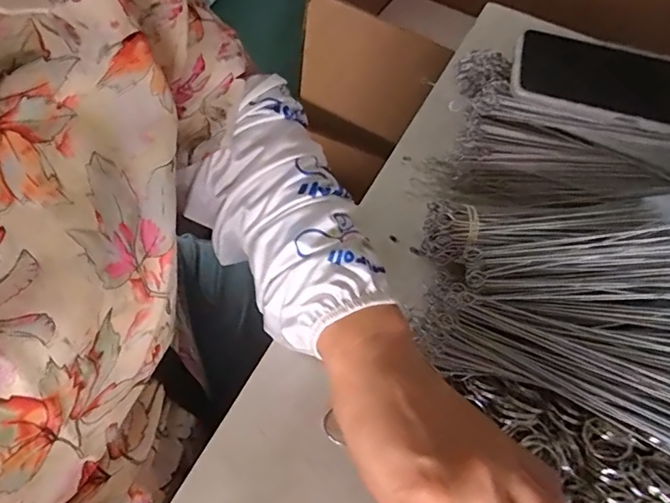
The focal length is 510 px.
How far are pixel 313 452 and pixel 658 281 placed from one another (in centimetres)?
23.6

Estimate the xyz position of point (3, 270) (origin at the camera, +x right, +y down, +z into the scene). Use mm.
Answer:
(-118, 7, 166)

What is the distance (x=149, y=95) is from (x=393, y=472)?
0.209m

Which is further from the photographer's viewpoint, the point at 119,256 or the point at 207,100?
the point at 207,100

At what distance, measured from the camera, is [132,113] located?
8.81 inches

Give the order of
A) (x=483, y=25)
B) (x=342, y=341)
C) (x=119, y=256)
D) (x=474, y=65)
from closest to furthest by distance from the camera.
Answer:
(x=119, y=256), (x=342, y=341), (x=474, y=65), (x=483, y=25)

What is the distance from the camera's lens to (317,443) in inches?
12.52

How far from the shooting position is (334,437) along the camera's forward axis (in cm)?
32.0

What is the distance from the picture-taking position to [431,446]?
0.240 m

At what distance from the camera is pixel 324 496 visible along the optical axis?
303 millimetres

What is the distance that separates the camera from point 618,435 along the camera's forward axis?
308 millimetres

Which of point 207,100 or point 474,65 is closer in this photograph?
point 207,100

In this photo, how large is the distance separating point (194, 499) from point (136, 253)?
0.162 metres

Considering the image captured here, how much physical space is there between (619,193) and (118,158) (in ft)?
1.234

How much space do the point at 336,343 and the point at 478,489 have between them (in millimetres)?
92

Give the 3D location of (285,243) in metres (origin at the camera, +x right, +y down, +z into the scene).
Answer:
(-0.029, -0.005, 0.292)

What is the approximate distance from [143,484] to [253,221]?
0.171m

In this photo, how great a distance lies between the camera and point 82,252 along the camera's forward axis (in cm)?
18.4

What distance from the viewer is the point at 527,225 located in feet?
1.245

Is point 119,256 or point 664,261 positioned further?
point 664,261

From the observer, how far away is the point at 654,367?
1.030 feet

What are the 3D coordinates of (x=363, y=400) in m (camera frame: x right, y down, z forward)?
(0.013, 0.074, 0.256)

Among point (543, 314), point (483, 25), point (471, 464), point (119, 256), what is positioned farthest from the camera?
point (483, 25)
